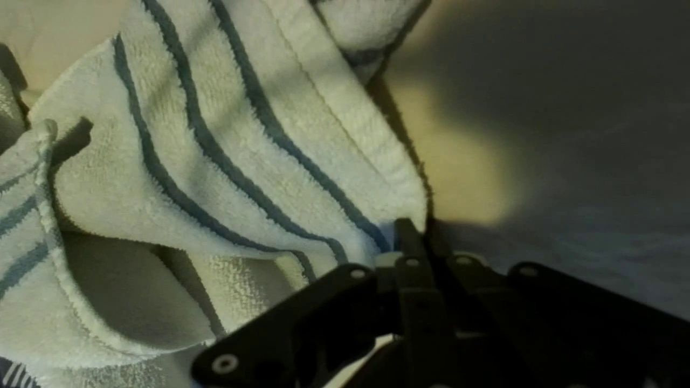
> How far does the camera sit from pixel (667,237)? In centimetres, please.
Roughly 13.0cm from the viewpoint.
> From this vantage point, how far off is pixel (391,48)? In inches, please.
The depth is 5.9in.
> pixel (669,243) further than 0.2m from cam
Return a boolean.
False
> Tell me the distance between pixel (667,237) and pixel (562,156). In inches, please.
1.7in or so.
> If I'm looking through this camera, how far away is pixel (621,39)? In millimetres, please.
Approximately 119mm.
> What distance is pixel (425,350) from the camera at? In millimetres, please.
It's roughly 81mm from the lens.
